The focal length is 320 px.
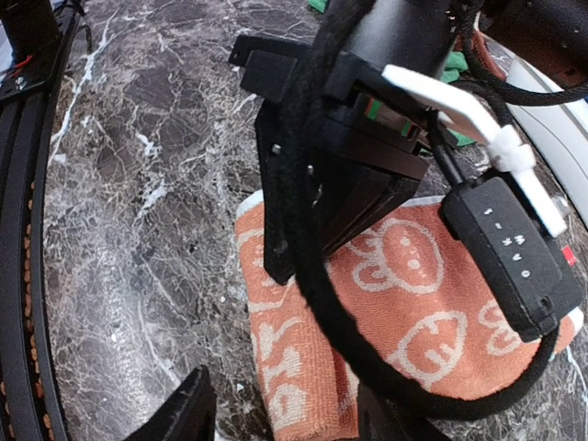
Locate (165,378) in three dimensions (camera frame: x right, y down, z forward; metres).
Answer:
(-0.060, 0.079, 0.137)

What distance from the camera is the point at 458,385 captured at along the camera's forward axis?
0.442 ft

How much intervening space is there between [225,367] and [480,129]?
0.485 ft

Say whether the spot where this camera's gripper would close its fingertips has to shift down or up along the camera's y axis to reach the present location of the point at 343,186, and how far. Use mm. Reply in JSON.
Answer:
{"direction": "up", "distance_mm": 63}

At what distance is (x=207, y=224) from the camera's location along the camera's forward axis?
0.184 m

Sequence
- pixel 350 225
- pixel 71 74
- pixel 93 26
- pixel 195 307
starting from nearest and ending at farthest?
1. pixel 350 225
2. pixel 195 307
3. pixel 71 74
4. pixel 93 26

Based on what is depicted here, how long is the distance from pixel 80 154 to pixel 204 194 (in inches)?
4.21

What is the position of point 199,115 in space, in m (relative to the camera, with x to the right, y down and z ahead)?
(-0.067, -0.082, 0.230)

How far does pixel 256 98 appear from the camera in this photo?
0.813 ft

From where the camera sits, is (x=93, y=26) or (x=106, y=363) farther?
(x=93, y=26)

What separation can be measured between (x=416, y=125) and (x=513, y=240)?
52 millimetres

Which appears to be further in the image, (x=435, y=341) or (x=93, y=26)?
(x=93, y=26)

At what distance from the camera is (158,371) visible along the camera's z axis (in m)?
0.138

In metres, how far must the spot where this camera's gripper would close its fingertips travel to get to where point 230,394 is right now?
0.062

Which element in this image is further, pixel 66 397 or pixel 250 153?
pixel 250 153

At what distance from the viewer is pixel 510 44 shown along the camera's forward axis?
103mm

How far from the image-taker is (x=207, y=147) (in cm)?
21.4

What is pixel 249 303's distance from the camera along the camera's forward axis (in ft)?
0.510

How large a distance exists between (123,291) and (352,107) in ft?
0.488

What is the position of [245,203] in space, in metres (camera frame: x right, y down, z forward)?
(-0.023, -0.010, 0.185)

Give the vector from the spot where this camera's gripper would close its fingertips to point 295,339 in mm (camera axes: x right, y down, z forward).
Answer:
(4, 1, 41)

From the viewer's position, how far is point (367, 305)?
154mm

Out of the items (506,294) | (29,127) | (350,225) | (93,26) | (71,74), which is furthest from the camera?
(93,26)

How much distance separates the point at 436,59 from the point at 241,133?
15.5 centimetres

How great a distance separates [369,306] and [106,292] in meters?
0.143

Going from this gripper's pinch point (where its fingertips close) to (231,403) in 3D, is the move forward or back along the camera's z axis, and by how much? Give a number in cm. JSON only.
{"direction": "forward", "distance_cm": 4.2}

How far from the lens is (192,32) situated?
0.982ft
